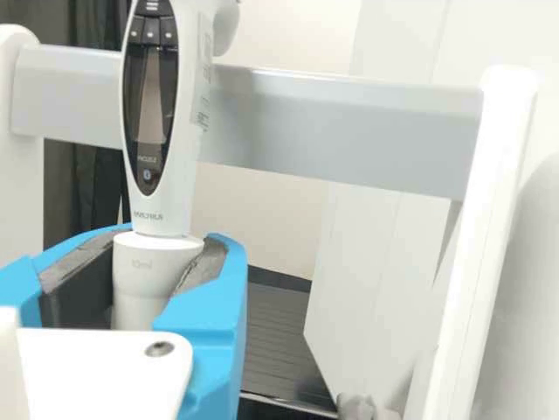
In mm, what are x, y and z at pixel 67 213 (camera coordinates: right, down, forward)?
(-617, 12, 1102)

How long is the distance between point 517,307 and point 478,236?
0.08 m

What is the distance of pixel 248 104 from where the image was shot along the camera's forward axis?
0.631 feet

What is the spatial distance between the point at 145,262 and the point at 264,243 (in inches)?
38.85

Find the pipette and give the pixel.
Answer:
[185,108]

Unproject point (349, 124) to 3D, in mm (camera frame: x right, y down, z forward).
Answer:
(32, -41, 184)

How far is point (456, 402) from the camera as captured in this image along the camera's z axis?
180 millimetres

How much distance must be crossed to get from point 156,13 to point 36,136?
0.18 m

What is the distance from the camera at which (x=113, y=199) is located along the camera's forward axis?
114.3 cm

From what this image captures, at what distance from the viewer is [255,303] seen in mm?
679

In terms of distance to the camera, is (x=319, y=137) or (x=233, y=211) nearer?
(x=319, y=137)

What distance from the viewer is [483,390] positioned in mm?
239

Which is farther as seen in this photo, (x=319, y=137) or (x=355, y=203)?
(x=355, y=203)

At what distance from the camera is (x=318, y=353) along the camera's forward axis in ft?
1.54

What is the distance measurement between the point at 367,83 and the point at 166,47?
10.9 cm

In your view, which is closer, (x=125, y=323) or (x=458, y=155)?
(x=125, y=323)

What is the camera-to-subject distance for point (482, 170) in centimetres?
17.1

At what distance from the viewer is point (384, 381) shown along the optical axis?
0.33 meters
